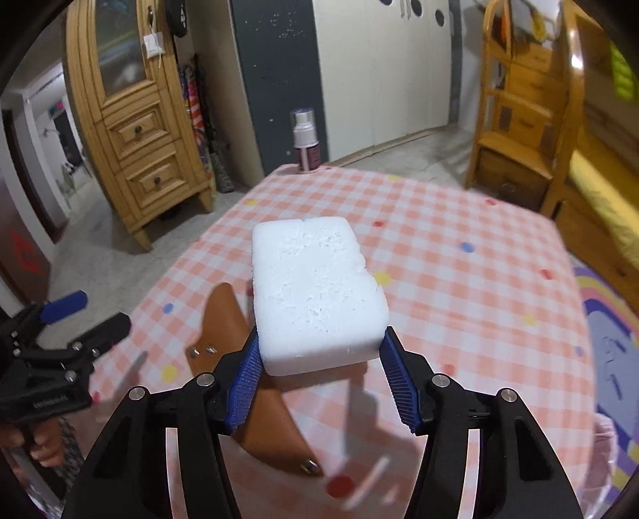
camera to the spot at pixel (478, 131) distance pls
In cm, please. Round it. 85 cm.
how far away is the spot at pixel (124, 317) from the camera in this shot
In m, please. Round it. It's roughly 0.12 m from the lens.
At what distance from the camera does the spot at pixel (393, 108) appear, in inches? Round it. Roughly 50 in from the viewpoint.
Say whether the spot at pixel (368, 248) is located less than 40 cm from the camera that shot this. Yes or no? Yes.
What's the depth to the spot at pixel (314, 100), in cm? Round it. Maybe 92 cm.
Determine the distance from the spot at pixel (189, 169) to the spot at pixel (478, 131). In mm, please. approx 1339 mm
